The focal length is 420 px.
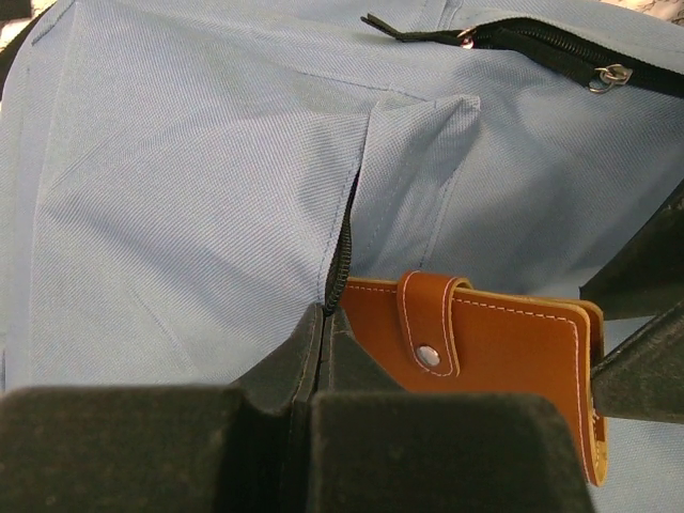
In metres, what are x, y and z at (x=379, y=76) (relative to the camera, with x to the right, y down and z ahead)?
(0.017, -0.091, 0.205)

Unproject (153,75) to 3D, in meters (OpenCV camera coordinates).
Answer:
(-0.092, -0.089, 0.198)

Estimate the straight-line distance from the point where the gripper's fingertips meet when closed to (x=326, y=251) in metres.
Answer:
0.022

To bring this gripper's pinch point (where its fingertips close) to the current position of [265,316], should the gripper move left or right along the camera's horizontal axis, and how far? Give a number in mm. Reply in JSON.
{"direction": "left", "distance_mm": 26}

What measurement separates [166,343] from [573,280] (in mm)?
202

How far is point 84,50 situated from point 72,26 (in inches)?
0.64

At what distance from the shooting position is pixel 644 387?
11.2 cm

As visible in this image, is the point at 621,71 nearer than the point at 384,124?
No

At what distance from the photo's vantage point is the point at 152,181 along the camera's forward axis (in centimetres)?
18.4

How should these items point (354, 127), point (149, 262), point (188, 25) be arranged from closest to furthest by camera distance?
point (354, 127) < point (149, 262) < point (188, 25)

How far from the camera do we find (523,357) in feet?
0.434

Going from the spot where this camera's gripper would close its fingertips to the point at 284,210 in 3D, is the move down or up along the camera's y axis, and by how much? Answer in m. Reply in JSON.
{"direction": "up", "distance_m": 0.038}

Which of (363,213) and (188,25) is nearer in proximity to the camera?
(363,213)

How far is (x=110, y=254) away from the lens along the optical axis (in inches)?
7.85

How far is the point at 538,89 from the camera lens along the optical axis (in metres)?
0.200

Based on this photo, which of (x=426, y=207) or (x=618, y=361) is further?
(x=426, y=207)

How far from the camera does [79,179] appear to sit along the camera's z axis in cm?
19.9

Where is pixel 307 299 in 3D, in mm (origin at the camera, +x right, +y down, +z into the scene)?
(-14, 14, 155)

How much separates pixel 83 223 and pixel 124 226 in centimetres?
2.6

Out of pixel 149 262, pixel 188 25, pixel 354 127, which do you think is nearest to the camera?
pixel 354 127

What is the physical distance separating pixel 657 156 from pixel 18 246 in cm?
32.3

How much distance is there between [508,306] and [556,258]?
93 mm

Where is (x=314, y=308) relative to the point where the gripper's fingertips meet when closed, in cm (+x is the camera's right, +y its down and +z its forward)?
(-0.4, -0.3, -1.0)

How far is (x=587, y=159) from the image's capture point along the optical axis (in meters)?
0.200

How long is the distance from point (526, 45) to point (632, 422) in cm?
18.2

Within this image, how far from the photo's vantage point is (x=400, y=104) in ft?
0.644

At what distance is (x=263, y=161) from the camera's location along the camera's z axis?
167 millimetres
